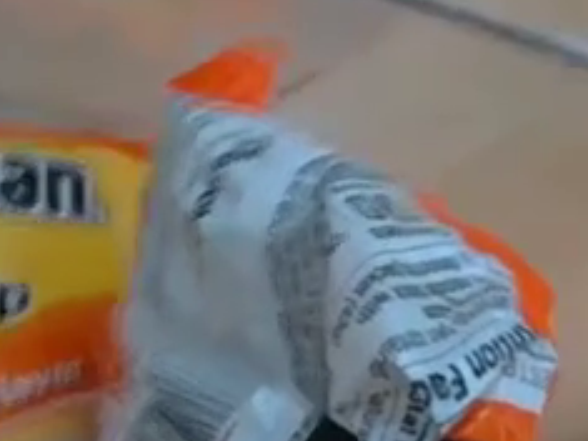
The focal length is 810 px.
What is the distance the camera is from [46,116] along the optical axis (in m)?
0.201

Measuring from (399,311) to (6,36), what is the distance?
5.50 inches

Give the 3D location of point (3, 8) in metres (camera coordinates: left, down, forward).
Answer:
(0.069, -0.050, 0.198)

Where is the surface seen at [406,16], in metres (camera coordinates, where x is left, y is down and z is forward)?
(-0.032, -0.058, 0.244)

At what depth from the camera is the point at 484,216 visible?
255mm

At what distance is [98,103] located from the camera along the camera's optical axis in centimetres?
20.7

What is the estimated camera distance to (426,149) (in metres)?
0.246

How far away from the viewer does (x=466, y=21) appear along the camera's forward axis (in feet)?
0.828

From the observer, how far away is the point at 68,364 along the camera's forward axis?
16.5 centimetres

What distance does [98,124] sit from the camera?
0.207m

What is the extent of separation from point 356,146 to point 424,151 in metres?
0.023

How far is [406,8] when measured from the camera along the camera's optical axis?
9.60 inches

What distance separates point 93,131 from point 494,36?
12.7cm

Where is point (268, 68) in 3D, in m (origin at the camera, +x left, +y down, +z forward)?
(0.007, -0.040, 0.224)

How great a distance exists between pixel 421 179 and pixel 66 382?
12.6cm

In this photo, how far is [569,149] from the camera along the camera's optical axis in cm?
26.9
